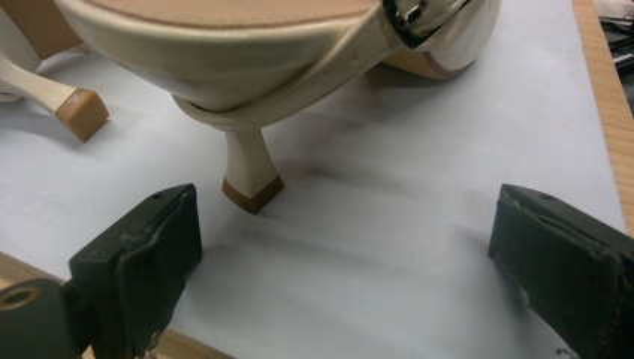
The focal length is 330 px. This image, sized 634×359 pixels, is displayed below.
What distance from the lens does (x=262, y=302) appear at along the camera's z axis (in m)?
0.088

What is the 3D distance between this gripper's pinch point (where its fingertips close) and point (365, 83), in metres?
0.064

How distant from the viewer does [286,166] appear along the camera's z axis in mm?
116

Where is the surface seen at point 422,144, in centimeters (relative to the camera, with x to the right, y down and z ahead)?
(4.1, -1.4, 12.4)

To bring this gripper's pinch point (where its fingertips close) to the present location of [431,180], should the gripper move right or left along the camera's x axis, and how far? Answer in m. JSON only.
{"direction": "right", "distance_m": 0.032}

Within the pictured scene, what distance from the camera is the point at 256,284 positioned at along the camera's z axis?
0.091 m

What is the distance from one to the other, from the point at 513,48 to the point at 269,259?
16.4 centimetres

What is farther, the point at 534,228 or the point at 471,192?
the point at 471,192

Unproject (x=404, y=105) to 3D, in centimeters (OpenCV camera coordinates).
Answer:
(3.8, -3.2, 13.8)

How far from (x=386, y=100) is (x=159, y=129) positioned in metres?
0.093

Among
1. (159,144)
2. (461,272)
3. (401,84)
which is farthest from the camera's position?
(401,84)

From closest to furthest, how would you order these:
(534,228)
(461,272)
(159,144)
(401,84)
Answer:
(534,228), (461,272), (159,144), (401,84)

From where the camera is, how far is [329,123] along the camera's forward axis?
0.427 ft

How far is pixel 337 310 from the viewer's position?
3.44 inches

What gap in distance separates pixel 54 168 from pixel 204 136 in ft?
0.170

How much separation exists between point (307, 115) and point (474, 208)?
0.071 m

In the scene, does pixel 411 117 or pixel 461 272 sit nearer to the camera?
pixel 461 272

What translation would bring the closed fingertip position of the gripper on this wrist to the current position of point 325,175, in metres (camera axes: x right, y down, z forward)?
(-0.006, -0.010, 0.002)

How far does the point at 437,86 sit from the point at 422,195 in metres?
0.063

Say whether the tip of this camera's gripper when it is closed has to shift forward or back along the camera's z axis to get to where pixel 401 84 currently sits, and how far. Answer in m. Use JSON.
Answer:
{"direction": "forward", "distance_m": 0.034}

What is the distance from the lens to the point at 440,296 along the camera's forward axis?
0.090 metres

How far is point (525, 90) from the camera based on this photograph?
0.145m

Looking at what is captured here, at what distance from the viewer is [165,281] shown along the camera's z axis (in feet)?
0.225

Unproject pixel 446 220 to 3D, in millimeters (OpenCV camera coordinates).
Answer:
(42, 13, 104)

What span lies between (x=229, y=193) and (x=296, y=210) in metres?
0.023

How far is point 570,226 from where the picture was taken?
6.4cm

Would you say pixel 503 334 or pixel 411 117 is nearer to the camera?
pixel 503 334
